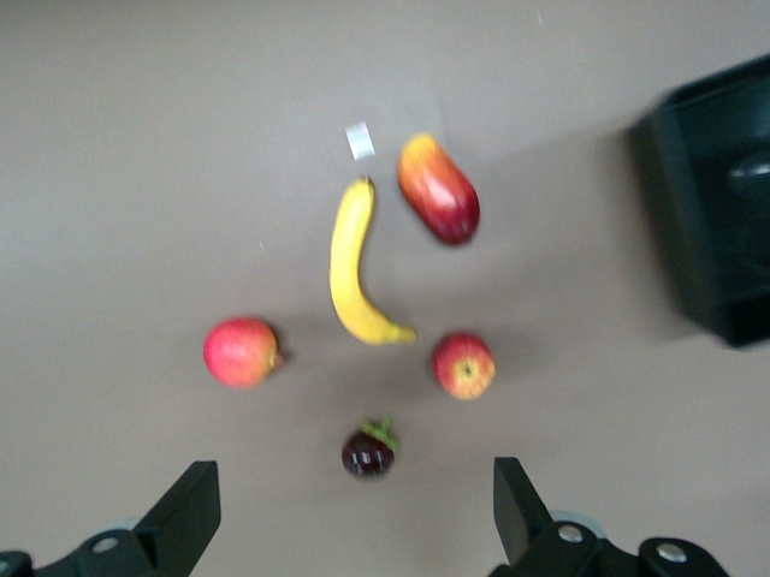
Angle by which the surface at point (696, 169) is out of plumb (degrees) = 90
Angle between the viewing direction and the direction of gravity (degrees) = 11
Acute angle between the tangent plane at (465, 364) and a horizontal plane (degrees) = 19
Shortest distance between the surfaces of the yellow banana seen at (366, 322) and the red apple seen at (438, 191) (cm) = 2.7
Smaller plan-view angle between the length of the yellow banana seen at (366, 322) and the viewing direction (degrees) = 20
